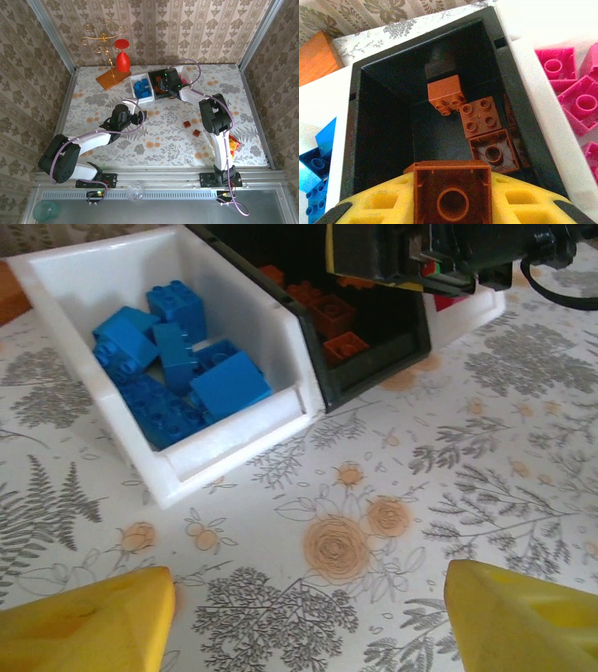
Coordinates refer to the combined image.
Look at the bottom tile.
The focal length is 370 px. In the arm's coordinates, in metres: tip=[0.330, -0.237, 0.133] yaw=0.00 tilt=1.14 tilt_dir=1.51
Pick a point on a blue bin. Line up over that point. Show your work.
Blue bin: at (233, 457)
Where the gripper would land: (279, 660)
Gap right in the picture ≈ -0.032 m
Gap up in the picture ≈ 0.097 m
Picture right, in the arm's axes = (cos(yaw), sin(yaw)) = (cos(0.00), sin(0.00)) = (1.000, 0.000)
Picture up, in the arm's axes = (-sin(yaw), cos(yaw)) = (0.000, 1.000)
Move = gap right * picture right + gap up * picture up = -0.032 * (1.000, 0.000) + 0.097 * (0.000, 1.000) = (-0.032, 0.097) m
Goal = tip + move = (0.330, -0.237) + (-0.032, 0.097) = (0.298, -0.140) m
Length of the move = sqrt((-0.032)^2 + 0.097^2) = 0.102 m
Already lined up (within 0.02 m)? 0.102 >= 0.02, so no
